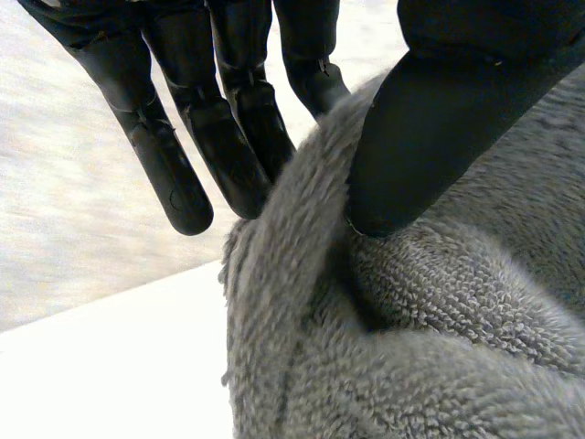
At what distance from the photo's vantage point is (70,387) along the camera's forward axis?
1.014 ft

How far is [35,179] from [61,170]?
0.03m

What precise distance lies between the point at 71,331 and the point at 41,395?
117 millimetres

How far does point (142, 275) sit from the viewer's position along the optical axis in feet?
1.67

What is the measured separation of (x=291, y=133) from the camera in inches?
24.31

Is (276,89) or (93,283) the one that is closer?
(93,283)

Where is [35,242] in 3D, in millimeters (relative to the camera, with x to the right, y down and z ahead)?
(-315, 25, 433)

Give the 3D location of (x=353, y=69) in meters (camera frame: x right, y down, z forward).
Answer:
(0.112, -0.286, 0.669)

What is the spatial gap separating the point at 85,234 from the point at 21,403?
0.22 m

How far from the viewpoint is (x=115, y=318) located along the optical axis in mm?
428

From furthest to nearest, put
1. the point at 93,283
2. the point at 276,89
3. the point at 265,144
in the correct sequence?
the point at 276,89, the point at 93,283, the point at 265,144

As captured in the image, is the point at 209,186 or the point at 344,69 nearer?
the point at 209,186

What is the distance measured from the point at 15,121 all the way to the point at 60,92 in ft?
0.19

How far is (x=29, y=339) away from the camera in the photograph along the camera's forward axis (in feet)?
1.33

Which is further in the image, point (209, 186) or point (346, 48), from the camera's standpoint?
point (346, 48)

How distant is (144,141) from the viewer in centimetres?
12.0

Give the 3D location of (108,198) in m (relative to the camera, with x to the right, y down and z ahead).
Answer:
(-0.244, -0.032, 0.471)

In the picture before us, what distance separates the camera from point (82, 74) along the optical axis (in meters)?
0.44

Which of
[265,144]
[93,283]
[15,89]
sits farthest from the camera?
[93,283]

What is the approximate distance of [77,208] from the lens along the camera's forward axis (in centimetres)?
45.3

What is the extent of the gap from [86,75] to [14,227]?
0.663ft

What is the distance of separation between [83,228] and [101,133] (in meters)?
0.12

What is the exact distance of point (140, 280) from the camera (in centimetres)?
50.8
